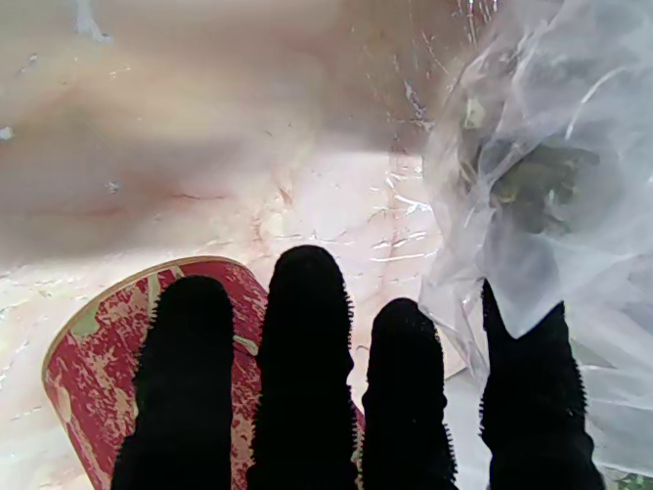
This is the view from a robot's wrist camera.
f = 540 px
What's the z-distance of the spot at pixel column 321, row 85 from the camera?
Answer: About 21.6 centimeters
What's the z-distance of the spot at pixel column 279, row 164 from the camera?
Answer: About 23.1 centimeters
What's the z-distance of the spot at pixel column 321, row 28 from the camera?
Answer: About 19.8 centimeters
What's the z-distance of the spot at pixel column 181, row 245 from the camera?
Answer: About 22.5 centimeters
What's the z-distance of the spot at pixel column 428, row 83 from the camera?
Answer: About 26.0 centimeters
